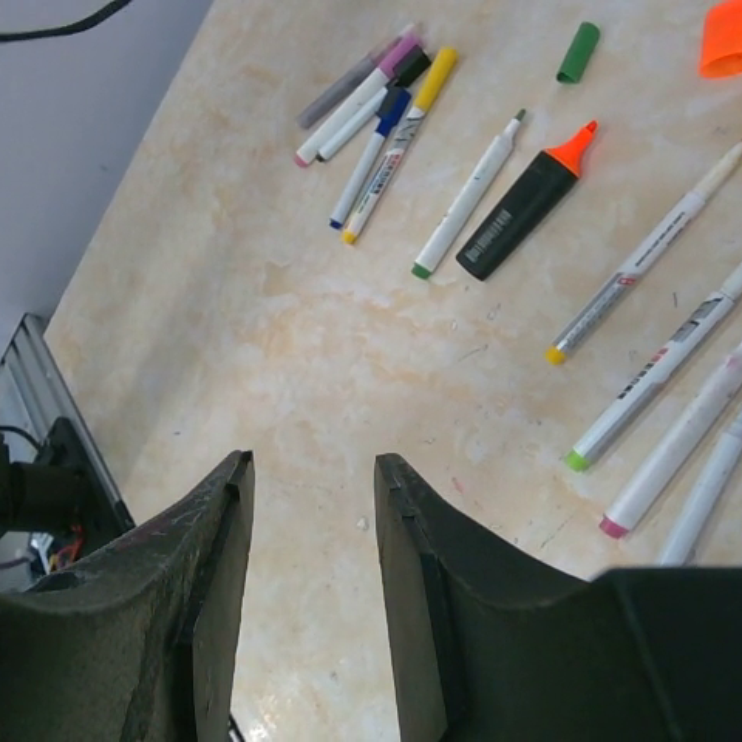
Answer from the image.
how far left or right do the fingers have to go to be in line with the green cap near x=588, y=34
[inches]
Right: 5.8 in.

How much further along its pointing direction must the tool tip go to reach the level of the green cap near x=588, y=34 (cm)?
About 27.7 cm.

